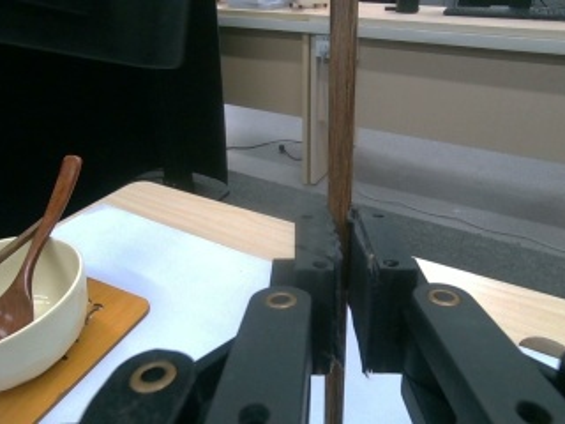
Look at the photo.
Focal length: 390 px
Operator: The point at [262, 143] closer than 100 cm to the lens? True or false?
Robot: False.
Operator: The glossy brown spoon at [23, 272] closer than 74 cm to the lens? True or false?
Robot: True.
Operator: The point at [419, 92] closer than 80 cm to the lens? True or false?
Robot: False.
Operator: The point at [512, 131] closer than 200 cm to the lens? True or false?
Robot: True.
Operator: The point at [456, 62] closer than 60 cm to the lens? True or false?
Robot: False.
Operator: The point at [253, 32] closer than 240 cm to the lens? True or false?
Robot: True.
